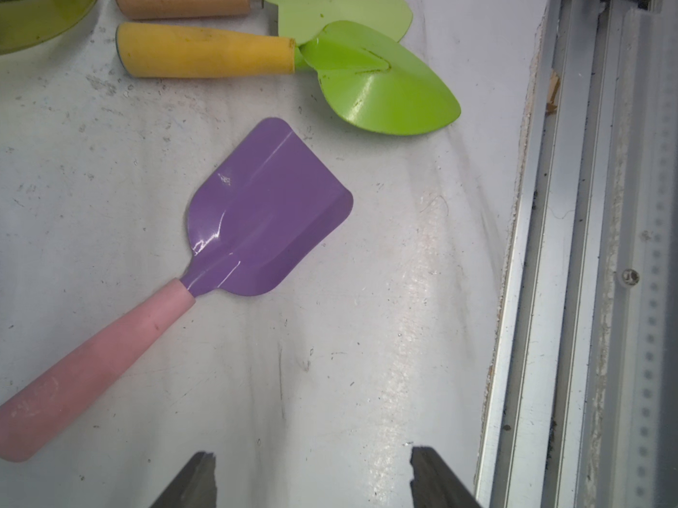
the wooden handle @ 159,50 left or right of hand - Left.
fingertip centering move for the purple trowel @ 272,202 - 2 centimeters to the left, 4 centimeters up.
the wooden handle @ 159,50 approach depth from the fingertips - 15 centimeters.
fingertips → the pale green trowel @ 307,7 - 23 centimeters.
wrist frame vert delta from the tool axis to the wooden handle @ 159,50 - 11 centimeters up.
the purple trowel @ 272,202 along-axis offset from the jaw tips - 12 centimeters.
